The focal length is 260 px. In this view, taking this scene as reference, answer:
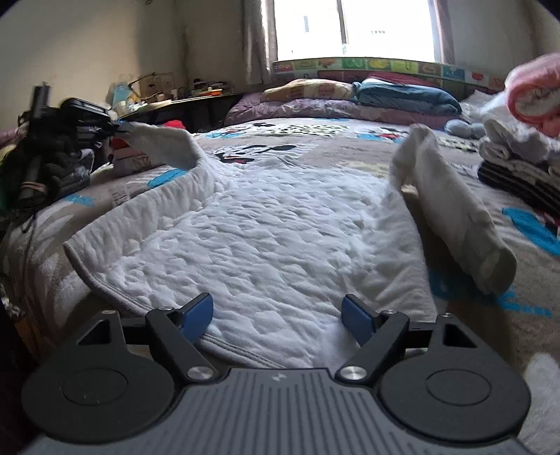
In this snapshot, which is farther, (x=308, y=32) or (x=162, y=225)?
(x=308, y=32)

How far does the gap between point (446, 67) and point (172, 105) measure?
1.732 metres

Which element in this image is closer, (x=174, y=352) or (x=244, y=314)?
(x=174, y=352)

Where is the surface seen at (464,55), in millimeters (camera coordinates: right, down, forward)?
(1192, -1157, 1037)

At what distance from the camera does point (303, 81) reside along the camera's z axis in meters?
1.364

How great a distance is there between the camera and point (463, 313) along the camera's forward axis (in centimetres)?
13.0

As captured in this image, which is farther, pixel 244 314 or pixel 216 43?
pixel 216 43

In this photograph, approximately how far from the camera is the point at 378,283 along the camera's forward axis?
15.1 cm

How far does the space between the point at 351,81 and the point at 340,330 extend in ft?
5.744

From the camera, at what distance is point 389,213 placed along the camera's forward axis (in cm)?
19.4

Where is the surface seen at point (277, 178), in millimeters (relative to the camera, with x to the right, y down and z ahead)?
(-2, -76, 340)

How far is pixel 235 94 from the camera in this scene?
175.8 cm

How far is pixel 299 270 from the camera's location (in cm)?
17.7

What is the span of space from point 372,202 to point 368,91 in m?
1.154

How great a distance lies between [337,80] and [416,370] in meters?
1.819

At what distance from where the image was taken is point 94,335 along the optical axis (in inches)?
2.53

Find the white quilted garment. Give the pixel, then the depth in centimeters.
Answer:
(272, 238), 21.3 centimeters

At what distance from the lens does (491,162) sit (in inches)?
13.10
